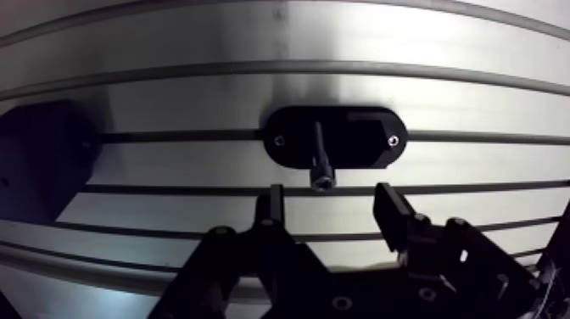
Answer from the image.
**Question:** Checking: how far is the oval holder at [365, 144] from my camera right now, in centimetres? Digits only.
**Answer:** 22.5

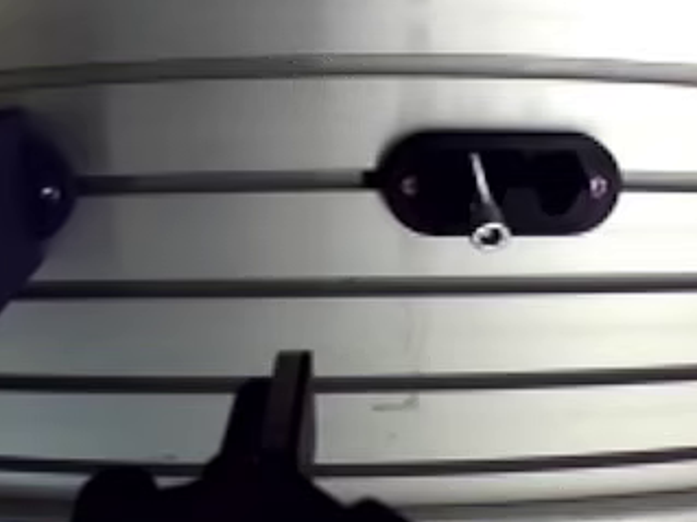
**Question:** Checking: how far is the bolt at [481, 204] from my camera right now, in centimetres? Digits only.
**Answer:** 32.2

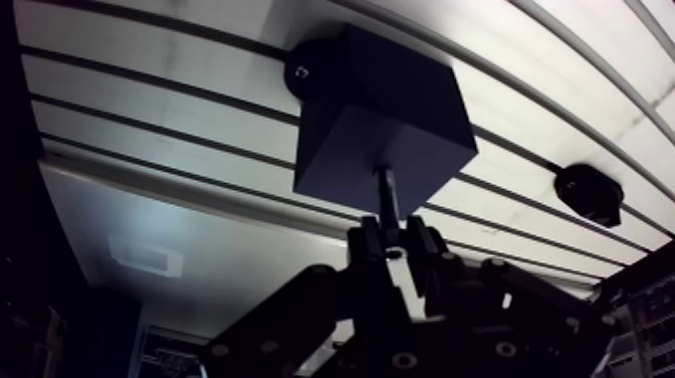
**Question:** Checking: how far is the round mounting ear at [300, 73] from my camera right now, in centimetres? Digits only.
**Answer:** 22.1

